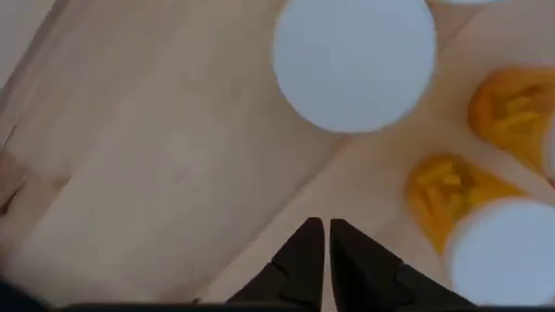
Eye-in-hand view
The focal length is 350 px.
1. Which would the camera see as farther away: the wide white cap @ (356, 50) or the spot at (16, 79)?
The spot at (16, 79), I'd say.
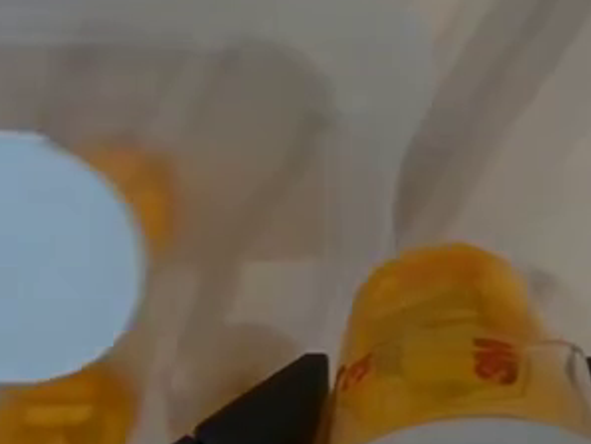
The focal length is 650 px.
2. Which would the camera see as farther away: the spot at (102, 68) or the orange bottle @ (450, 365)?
The spot at (102, 68), I'd say.
